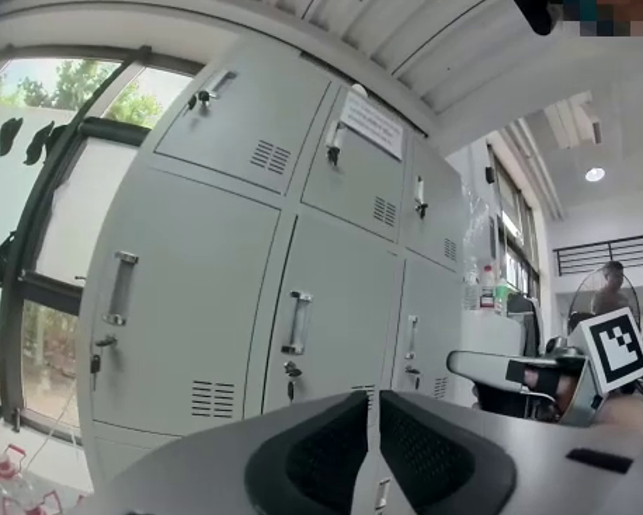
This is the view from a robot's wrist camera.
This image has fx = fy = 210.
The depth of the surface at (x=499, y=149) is 119.2 inches.
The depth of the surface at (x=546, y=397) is 3.7 inches.
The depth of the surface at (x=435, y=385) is 19.0 inches.
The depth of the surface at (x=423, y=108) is 53.7 inches.
